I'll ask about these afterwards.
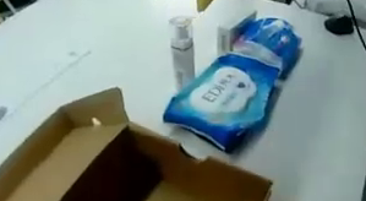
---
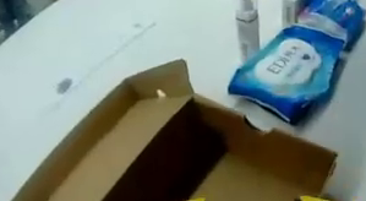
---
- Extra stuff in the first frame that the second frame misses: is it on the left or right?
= right
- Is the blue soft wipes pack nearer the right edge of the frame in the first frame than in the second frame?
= no
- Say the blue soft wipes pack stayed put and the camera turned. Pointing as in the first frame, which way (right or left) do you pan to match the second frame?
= left
